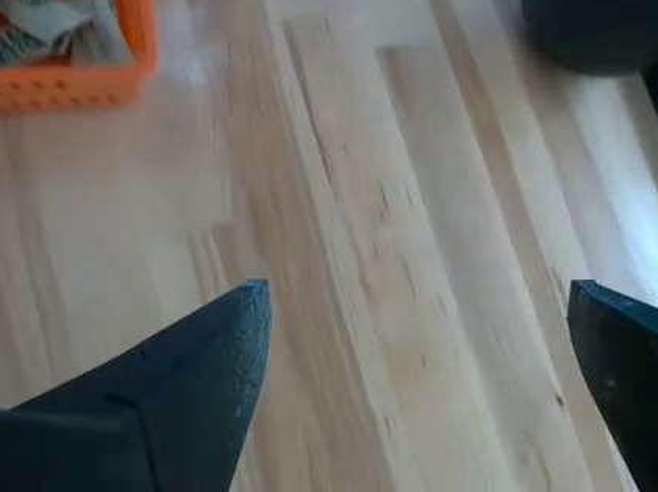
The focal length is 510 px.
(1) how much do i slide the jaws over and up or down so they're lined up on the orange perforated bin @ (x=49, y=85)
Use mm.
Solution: Left 128mm, then up 35mm.
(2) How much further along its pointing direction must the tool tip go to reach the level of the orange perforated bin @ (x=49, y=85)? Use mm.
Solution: 88mm.
